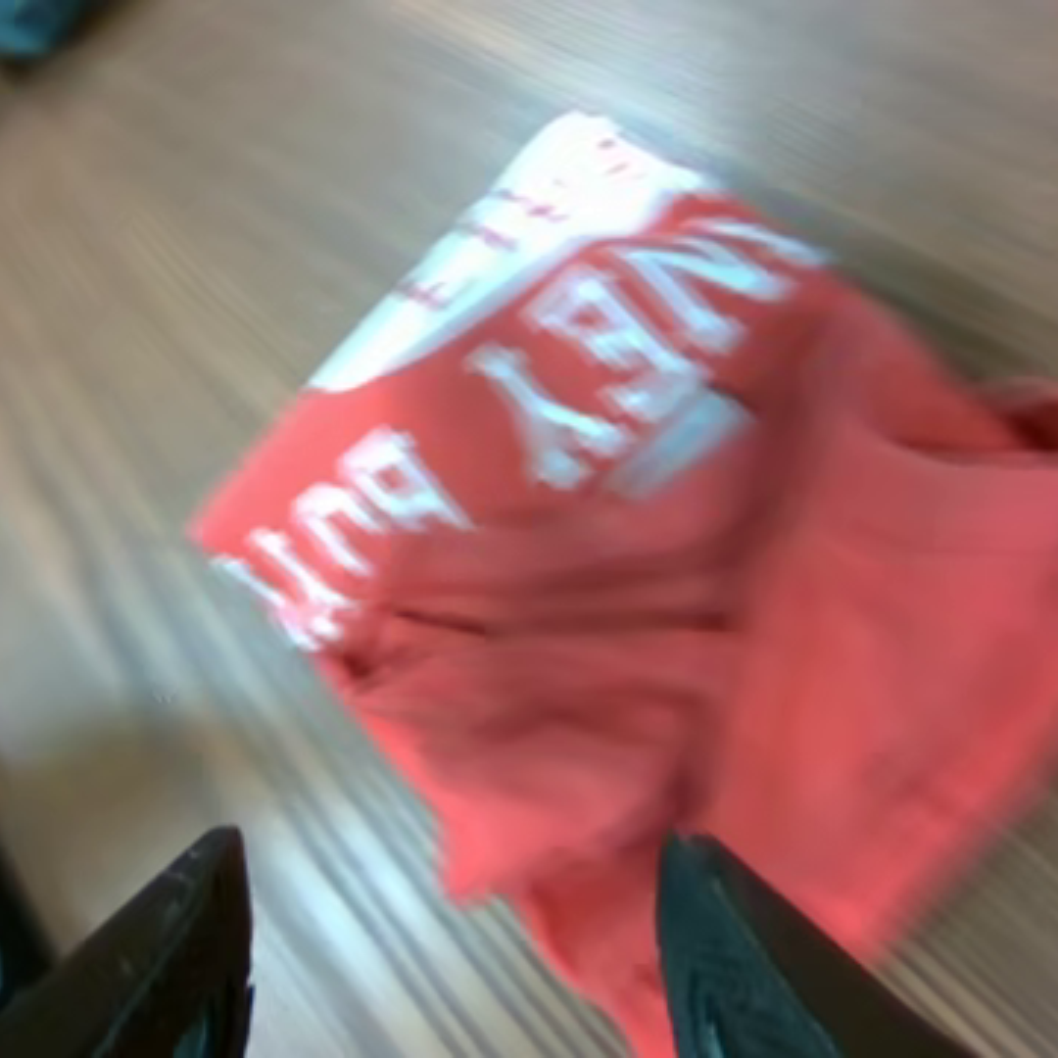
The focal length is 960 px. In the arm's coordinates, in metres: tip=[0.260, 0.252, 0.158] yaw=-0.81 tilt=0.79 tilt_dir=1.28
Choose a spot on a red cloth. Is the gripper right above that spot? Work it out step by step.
Red cloth: at (789, 648)
Where the gripper would land: (757, 809)
Offset right in the picture ≈ 0.010 m
Offset up in the picture ≈ 0.036 m
Picture right, in the arm's axes = (cos(yaw), sin(yaw)) = (cos(-0.81), sin(-0.81)) = (0.689, -0.724)
Picture up, in the arm's axes = (-sin(yaw), cos(yaw)) = (0.724, 0.689)
Move = offset right × picture right + offset up × picture up = 0.010 × (0.689, -0.724) + 0.036 × (0.724, 0.689) = (0.033, 0.018) m
New position = tip + move = (0.260, 0.252) + (0.033, 0.018) = (0.293, 0.270) m
Distance to move = √(0.033² + 0.018²) = 0.038 m
Lined up (within 0.02 m)? 0.038 ≥ 0.02, so no
